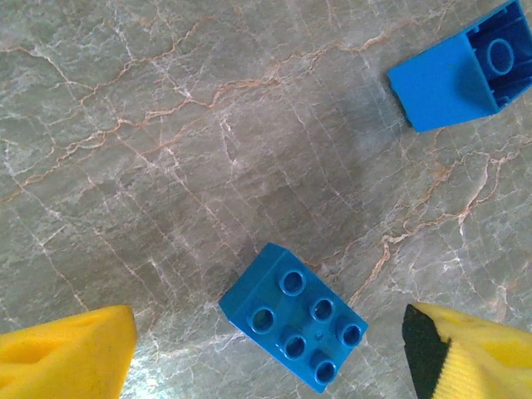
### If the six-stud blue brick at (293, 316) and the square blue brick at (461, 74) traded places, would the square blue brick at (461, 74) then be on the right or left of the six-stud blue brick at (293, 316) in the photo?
Left

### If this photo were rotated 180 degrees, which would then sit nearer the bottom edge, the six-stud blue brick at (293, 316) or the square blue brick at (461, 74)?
The square blue brick

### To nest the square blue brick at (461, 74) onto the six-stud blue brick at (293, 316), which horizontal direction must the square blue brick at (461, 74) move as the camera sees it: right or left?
Left

